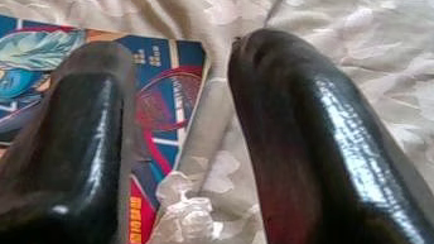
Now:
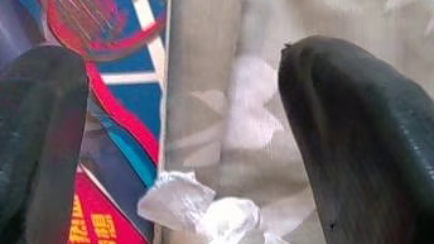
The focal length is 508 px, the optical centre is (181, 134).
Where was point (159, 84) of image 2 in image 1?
[179, 147]
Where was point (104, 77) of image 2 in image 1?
[153, 139]
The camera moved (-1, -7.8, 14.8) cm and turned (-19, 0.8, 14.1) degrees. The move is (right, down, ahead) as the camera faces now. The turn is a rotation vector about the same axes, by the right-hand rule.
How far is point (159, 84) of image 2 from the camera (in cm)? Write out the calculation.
Match in image 1: (179, 147)
Lens distortion: small
With the camera's turn undone = (179, 147) rotated by (19, -0.8, -14.1) degrees = (154, -24)
Shift in y = -24 - 84 = -108 px
Pixels from centre = -24 - 134 = -158 px
Depth = (focal length * move down - pixels from centre * move ahead) / shift = (508 * (-7.8) - (-158) * 14.8) / (-108) = (-3962.4 - (-2338.4)) / (-108) = -1624 / (-108) = 15.0 cm
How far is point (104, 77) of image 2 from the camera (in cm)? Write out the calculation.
Match in image 1: (153, 139)
Lens distortion: small
With the camera's turn undone = (153, 139) rotated by (19, -0.8, -14.1) degrees = (125, -25)
Shift in y = -25 - 77 = -102 px
Pixels from centre = -25 - 134 = -159 px
Depth = (focal length * move down - pixels from centre * move ahead) / shift = (508 * (-7.8) - (-159) * 14.8) / (-102) = (-3962.4 - (-2353.2)) / (-102) = -1609.2 / (-102) = 15.8 cm
